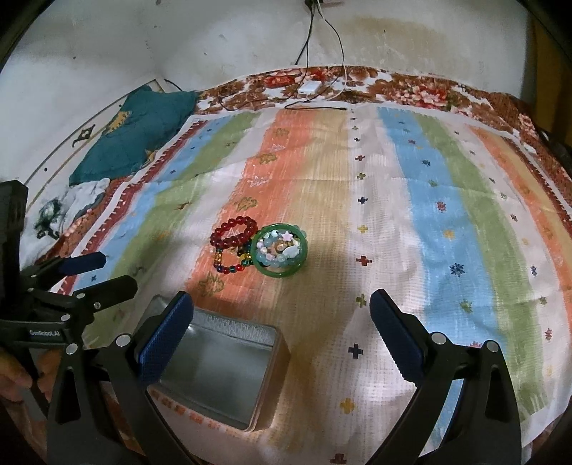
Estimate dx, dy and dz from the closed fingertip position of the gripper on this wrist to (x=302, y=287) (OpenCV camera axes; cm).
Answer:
(1.9, 2.6, 12.5)

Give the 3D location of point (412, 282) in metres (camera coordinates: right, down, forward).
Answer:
(0.151, 0.057, 0.225)

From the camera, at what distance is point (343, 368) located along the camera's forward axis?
17.5 centimetres

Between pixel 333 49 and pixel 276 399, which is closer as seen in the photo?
pixel 276 399

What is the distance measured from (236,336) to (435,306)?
22.4 cm

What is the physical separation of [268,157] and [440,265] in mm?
372

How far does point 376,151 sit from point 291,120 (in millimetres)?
280

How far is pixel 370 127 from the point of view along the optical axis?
49.3 cm

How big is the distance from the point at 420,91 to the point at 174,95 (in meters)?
1.07

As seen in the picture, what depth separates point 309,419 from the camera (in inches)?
5.75

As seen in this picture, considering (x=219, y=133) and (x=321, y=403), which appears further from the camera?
(x=219, y=133)

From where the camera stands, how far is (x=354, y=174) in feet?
1.22

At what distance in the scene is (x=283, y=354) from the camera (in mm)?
171

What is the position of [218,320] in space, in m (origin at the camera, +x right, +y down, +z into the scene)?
(-0.063, 0.080, 0.187)

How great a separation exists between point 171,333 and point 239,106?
0.88 meters

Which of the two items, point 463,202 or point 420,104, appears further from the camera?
point 420,104

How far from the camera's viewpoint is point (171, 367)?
199 mm

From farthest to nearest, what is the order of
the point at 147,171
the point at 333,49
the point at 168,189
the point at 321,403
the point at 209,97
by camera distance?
the point at 209,97 → the point at 333,49 → the point at 147,171 → the point at 168,189 → the point at 321,403

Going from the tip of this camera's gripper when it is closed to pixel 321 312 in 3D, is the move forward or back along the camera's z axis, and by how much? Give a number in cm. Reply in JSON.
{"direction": "forward", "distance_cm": 9.8}

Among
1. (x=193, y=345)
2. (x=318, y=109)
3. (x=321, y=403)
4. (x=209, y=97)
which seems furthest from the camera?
(x=209, y=97)

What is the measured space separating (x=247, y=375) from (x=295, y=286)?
11.8 cm

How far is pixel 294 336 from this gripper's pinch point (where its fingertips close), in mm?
115

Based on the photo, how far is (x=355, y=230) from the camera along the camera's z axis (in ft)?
0.97

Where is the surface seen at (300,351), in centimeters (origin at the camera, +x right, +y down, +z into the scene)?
(1.5, 12.1, 20.4)

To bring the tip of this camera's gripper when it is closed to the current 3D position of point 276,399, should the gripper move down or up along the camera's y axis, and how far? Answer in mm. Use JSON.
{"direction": "down", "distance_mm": 113}

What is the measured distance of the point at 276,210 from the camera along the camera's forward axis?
345mm

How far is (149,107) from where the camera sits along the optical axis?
2.342 feet
